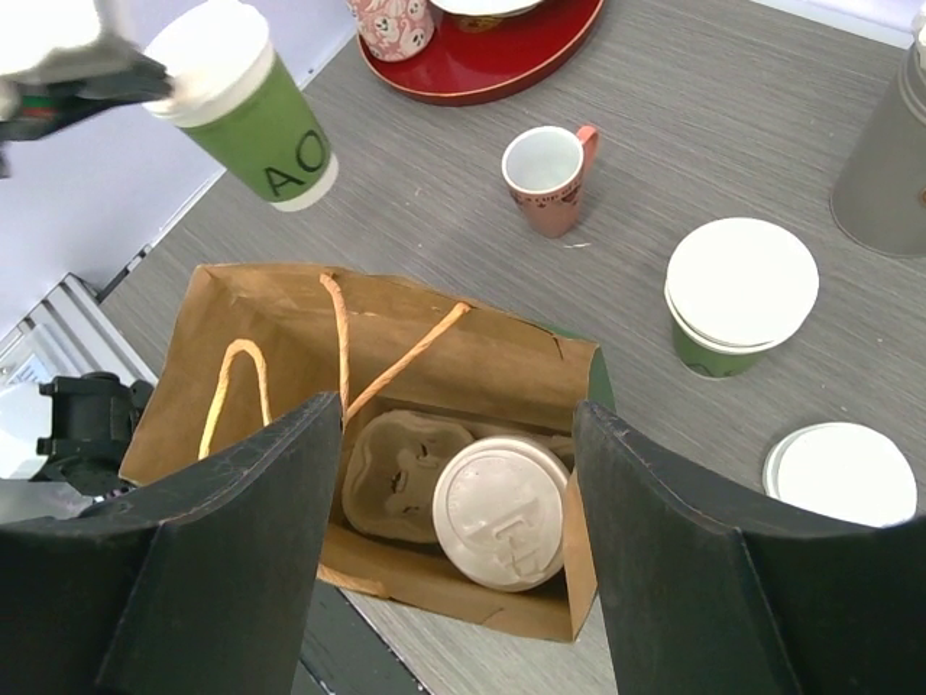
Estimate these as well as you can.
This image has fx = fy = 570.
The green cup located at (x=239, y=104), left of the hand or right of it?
left
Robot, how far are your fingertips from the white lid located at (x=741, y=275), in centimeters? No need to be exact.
about 28cm
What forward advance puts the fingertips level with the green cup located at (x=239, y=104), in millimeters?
about 237mm
